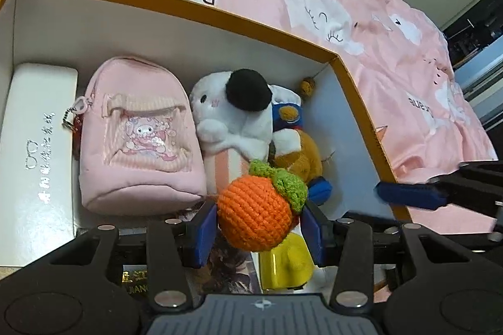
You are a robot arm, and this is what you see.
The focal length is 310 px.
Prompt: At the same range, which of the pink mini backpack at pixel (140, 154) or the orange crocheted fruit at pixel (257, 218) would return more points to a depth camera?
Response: the pink mini backpack

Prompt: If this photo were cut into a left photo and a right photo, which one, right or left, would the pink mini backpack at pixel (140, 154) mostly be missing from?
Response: right

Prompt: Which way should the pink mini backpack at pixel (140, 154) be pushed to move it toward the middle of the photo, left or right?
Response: right

